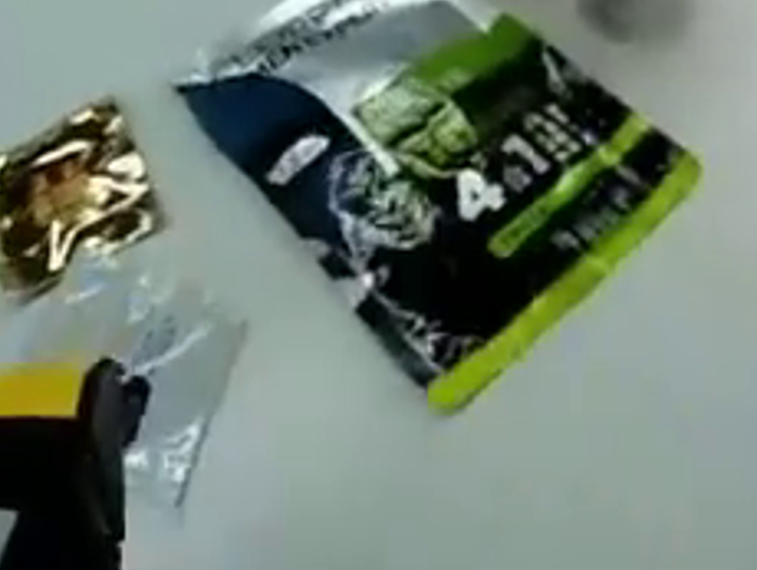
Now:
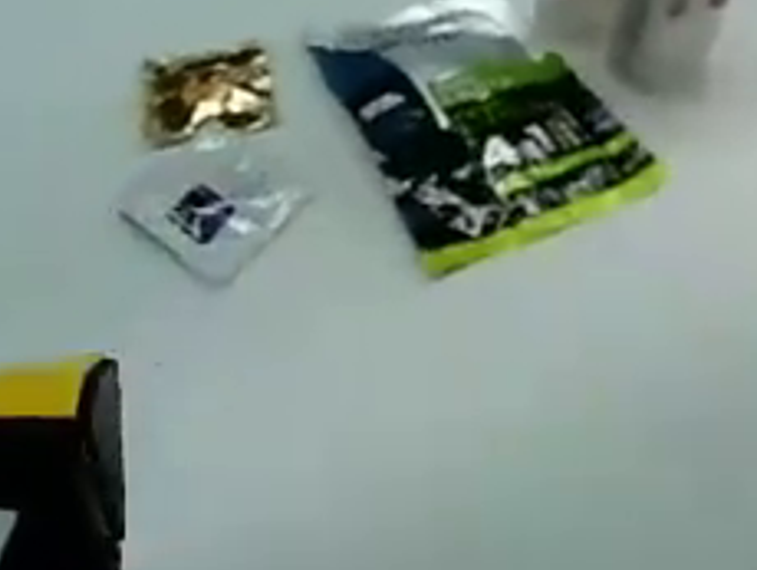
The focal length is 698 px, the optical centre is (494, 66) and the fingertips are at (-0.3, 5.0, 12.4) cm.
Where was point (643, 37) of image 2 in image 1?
out of view
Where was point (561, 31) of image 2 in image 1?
out of view
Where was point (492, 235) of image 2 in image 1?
[503, 328]
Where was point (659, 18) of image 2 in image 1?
out of view
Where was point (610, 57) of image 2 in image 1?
[582, 5]
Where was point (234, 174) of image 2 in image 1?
[130, 326]
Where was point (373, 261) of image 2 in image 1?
[352, 405]
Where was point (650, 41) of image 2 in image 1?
out of view
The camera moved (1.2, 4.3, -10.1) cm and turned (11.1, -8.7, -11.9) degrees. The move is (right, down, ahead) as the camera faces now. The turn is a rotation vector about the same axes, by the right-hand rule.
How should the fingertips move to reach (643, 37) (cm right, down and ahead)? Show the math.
Match in image 1: out of view, so can't triangulate
Depth ≈ 33.8 cm
Right of the camera = (x - centre x) · depth / focal length = (643 - 494) · 33.8 / 698 = 7.2 cm
Down from the camera = (y - centre y) · depth / focal length = (37 - 66) · 33.8 / 698 = -1.4 cm
Offset = (right, down, depth) - fingertips = (7.2, -1.4, 33.8) - (-0.3, 5.0, 12.4) = (7.5, -6.4, 21.4) cm
Between the fingers? no
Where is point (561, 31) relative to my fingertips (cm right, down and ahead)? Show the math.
Match in image 1: out of view, so can't triangulate
Depth ≈ 38.2 cm
Right of the camera = (x - centre x) · depth / focal length = (561 - 494) · 38.2 / 698 = 3.7 cm
Down from the camera = (y - centre y) · depth / focal length = (31 - 66) · 38.2 / 698 = -1.9 cm
Offset = (right, down, depth) - fingertips = (3.7, -1.9, 38.2) - (-0.3, 5.0, 12.4) = (4.0, -6.9, 25.8) cm
Between the fingers? no
